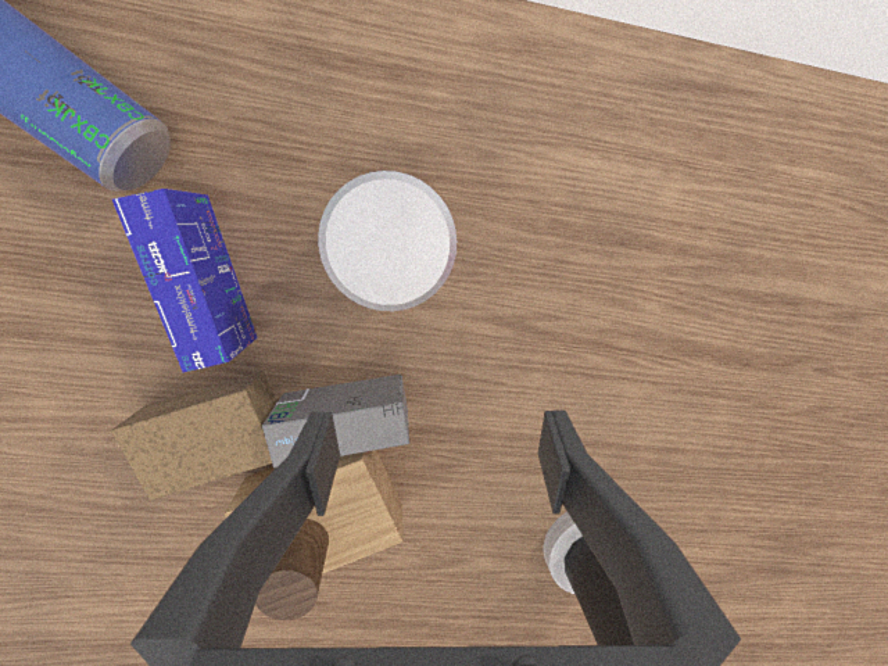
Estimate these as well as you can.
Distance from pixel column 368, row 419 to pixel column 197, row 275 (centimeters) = 14.0 cm
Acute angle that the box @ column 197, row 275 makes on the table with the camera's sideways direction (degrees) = 78°
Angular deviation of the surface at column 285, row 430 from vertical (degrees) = 88°
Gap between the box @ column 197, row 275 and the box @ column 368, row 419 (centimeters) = 4.9 cm
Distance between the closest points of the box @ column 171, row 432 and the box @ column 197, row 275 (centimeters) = 2.6 cm
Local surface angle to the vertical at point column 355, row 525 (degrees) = 90°
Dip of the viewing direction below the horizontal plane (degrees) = 74°
